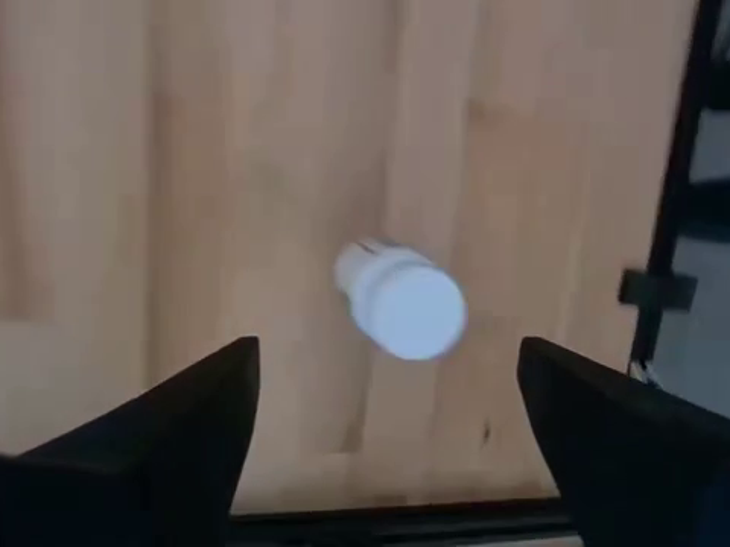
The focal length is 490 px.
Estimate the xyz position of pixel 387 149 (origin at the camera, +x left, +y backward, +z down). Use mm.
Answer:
(-13, -300, -75)

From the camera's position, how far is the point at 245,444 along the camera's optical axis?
0.094m

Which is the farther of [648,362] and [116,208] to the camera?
[648,362]

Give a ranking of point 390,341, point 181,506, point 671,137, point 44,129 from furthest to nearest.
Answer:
point 671,137
point 44,129
point 390,341
point 181,506

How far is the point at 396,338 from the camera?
0.720 feet

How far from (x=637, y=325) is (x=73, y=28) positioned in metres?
0.406

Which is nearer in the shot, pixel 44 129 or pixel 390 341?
pixel 390 341

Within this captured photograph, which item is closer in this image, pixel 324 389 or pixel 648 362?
pixel 324 389

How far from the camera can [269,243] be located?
0.294 m

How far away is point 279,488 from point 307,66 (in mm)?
266

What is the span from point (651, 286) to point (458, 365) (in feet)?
0.491

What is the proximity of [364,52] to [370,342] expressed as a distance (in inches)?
6.96

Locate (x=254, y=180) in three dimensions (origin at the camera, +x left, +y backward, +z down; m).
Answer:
(0.064, -0.286, -0.054)

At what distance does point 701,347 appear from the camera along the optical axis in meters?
0.483

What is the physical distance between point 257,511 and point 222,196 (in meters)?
0.207

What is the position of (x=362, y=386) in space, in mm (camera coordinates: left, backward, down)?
(2, -325, 75)

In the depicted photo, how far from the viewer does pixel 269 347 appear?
30.5 cm

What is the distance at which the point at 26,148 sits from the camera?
25.5 cm

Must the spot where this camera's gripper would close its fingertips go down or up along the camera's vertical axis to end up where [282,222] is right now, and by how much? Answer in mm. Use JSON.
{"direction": "up", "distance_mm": 50}

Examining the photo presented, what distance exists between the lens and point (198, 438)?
7.2 centimetres

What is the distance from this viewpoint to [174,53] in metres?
0.264

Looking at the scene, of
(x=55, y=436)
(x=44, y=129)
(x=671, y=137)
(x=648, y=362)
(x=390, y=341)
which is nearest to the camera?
(x=390, y=341)

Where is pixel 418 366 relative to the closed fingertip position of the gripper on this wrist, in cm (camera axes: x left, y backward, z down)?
(-2.9, -22.2, 4.3)

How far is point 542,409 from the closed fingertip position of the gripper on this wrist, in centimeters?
3.1

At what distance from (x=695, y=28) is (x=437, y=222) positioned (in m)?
0.219

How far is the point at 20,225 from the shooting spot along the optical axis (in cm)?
26.1

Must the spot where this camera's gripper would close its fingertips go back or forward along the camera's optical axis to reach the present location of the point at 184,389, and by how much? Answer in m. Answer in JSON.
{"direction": "back", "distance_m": 0.033}
